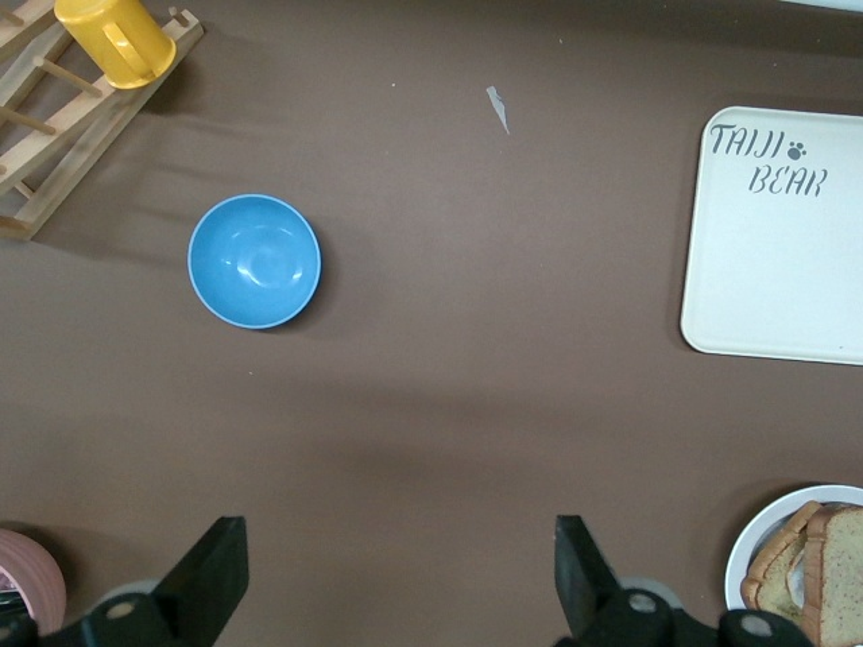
Going by the photo, to move the white plate at (774, 270) to where the blue bowl at (252, 245) is, would you go right or left? -> left
Does the blue bowl at (252, 245) measure more than 70 millimeters in width? Write 1 for yes and 0 for no. -> 1
